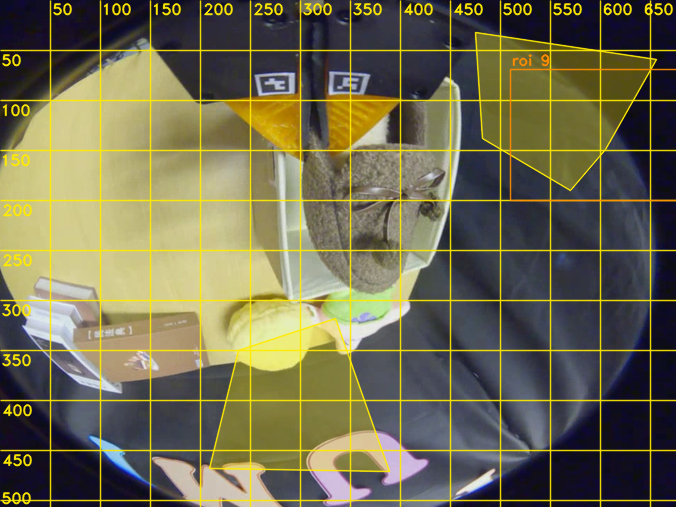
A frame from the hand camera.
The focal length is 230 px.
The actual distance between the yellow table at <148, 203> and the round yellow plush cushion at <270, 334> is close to 11.9 inches.
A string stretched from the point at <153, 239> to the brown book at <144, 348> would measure 9.3 inches.
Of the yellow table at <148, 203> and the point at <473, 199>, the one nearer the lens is the yellow table at <148, 203>.
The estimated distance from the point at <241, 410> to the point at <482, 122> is 49.2 inches.
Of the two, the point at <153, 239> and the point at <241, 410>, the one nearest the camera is the point at <153, 239>.
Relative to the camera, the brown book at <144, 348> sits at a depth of 10.5 inches.
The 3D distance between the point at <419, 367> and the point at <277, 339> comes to 22.0 inches.
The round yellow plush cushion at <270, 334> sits 13.7 inches from the camera.
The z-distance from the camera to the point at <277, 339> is 14.0 inches.
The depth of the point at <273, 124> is 3.6 inches.
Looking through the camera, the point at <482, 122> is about 21.2 inches away.
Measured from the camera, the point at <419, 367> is 25.8 inches away.
